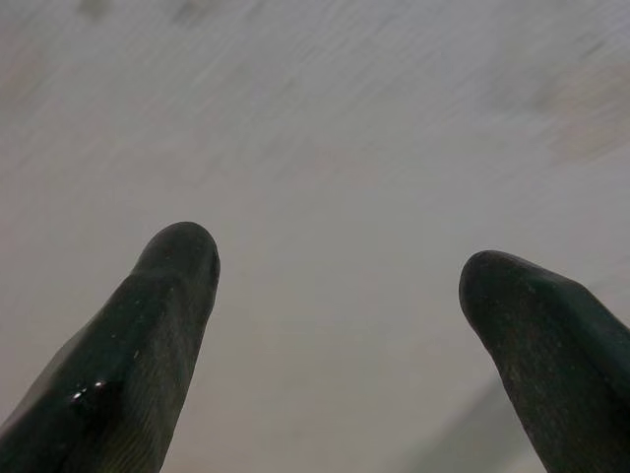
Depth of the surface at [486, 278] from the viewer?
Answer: 92 mm
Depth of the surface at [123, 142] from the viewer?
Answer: 181 mm
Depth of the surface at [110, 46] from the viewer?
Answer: 157 mm
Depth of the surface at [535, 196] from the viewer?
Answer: 211 mm
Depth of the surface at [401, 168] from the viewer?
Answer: 197 mm
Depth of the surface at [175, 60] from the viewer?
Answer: 162 mm
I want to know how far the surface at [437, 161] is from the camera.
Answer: 195 mm
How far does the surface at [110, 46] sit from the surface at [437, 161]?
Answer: 152 mm
